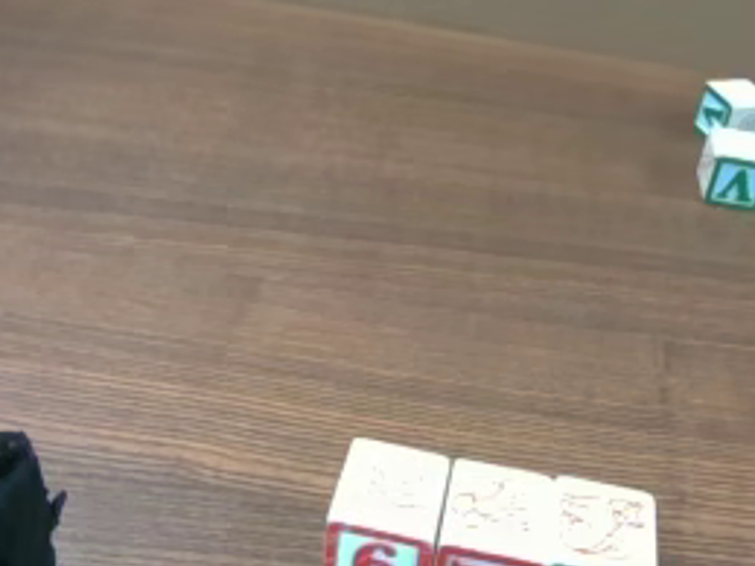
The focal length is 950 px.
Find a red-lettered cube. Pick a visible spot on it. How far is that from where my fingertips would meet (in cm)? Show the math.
Where the fingertips would meet: pixel (501, 484), depth ≈ 9.5 cm
Red-lettered cube: pixel (502, 506), depth ≈ 26.5 cm
Forward = object depth - fingertip depth = 26.5 - 9.5 = 17.0 cm
Right of the fingertips ≈ -0.1 cm
Down from the fingertips ≈ 6.6 cm
Total distance = √(forward² + right² + down²) = √(17.0² + (-0.1)² + 6.6²) = 18.2 cm
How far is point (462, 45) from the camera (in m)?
0.60
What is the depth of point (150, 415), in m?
0.31
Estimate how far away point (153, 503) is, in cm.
28.0
